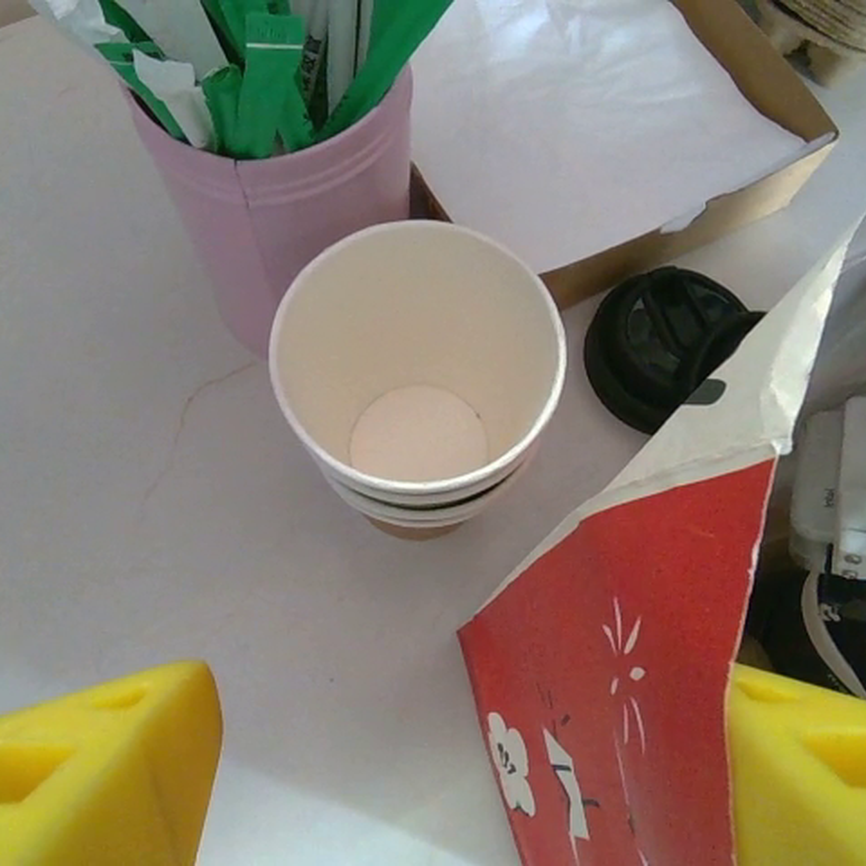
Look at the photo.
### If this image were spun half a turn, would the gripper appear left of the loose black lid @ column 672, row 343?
no

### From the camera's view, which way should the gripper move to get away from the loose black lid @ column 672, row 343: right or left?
left

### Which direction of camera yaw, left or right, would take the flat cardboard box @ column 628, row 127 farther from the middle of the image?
left

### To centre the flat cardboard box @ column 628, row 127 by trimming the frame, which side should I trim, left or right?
left

